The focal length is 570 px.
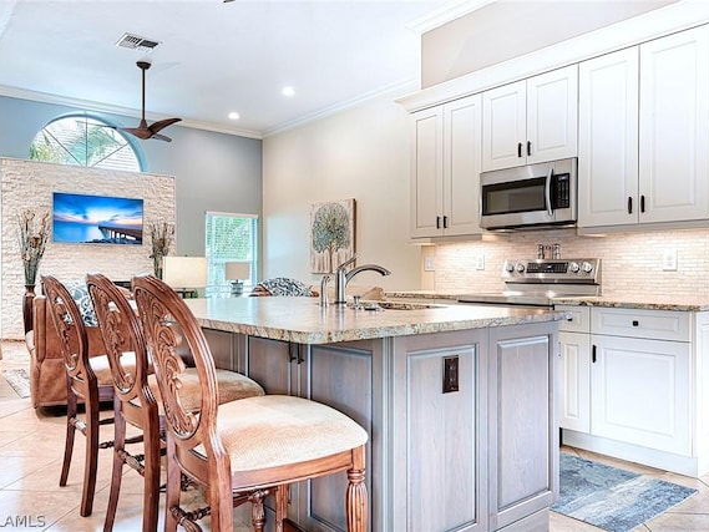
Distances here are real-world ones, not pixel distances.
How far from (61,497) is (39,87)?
5.63 meters

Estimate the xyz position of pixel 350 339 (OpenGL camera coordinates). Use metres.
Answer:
(-0.01, -0.20, -1.55)

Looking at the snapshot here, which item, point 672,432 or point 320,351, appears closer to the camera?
point 320,351

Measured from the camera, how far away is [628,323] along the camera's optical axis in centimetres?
309

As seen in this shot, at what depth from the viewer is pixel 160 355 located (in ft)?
4.99

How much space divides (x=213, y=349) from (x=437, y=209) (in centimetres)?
251

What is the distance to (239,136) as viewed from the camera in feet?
27.9

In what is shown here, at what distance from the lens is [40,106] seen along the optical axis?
688cm

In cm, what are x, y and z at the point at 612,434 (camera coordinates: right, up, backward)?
(145, -95, -318)

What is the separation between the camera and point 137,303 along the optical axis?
1.56 m

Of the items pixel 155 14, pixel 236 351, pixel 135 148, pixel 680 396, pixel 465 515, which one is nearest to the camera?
pixel 465 515

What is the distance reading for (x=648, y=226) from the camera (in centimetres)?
330

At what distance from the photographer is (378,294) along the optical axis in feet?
16.2

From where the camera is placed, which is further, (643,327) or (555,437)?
(643,327)

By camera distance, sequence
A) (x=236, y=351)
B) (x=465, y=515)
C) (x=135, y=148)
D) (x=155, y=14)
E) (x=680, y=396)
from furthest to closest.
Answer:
(x=135, y=148) → (x=155, y=14) → (x=680, y=396) → (x=236, y=351) → (x=465, y=515)

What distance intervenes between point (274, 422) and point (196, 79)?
5448 millimetres

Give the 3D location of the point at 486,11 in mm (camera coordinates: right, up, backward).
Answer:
(1006, 1936, -4304)

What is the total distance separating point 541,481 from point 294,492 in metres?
0.98

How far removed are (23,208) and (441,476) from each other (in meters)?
6.58

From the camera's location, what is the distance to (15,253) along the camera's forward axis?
6.67 m

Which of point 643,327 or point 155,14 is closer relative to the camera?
point 643,327

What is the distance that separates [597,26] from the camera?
12.0 feet

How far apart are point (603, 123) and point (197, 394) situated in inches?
114
